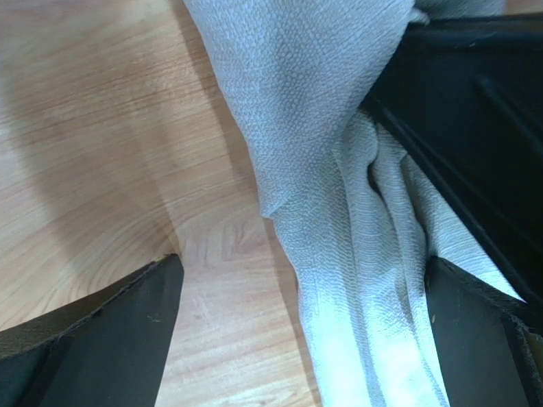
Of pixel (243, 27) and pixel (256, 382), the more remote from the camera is pixel (256, 382).
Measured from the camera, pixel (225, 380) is 19.5 centimeters away.
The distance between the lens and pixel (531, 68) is 8.7 centimeters.
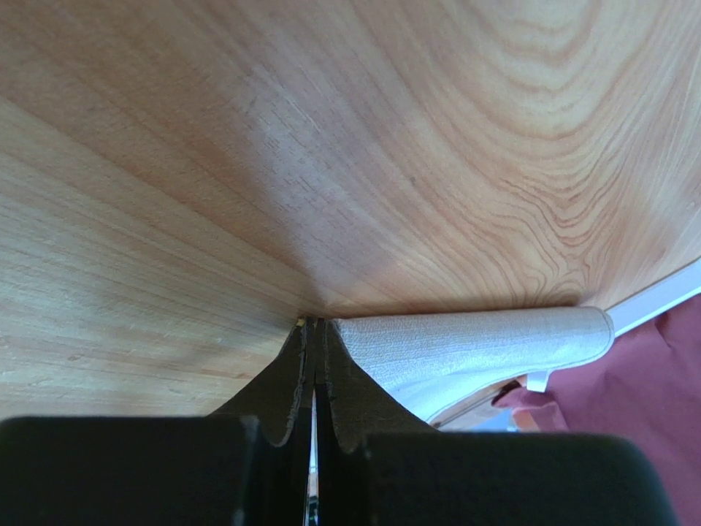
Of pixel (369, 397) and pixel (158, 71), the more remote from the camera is pixel (369, 397).
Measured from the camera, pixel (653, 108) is 13.5 centimeters away.
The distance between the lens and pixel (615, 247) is 24.3 centimeters.
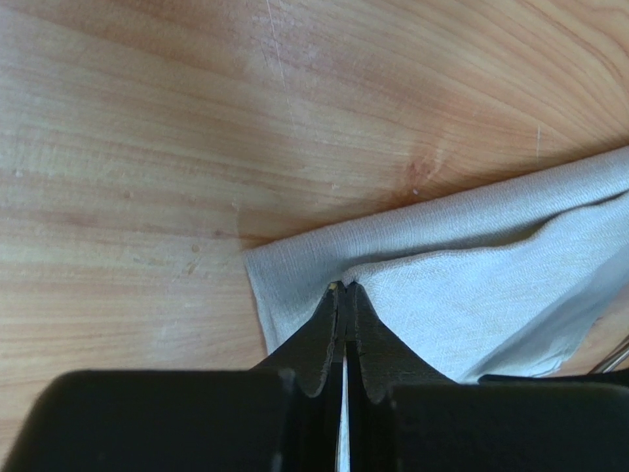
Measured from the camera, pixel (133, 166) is 11.1 centimeters away.
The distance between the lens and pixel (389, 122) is 12.8 centimeters.
